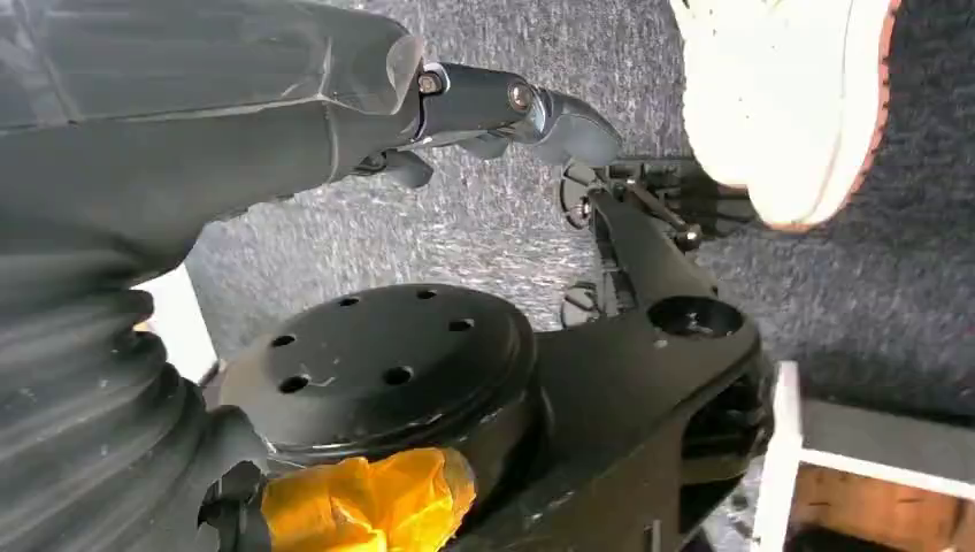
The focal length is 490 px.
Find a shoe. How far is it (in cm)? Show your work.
Pixel: (787, 92)
Endpoints: (683, 115), (885, 115)
Size in pixels = 885 - 683 = 202 px
True size: about 13.8 cm
Distance from the camera = focal length * true size / size in pixels = 490 * 13.8 / 202 = 33.5 cm
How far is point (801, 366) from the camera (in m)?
0.490
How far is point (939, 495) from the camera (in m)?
0.458
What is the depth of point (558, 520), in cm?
14.7
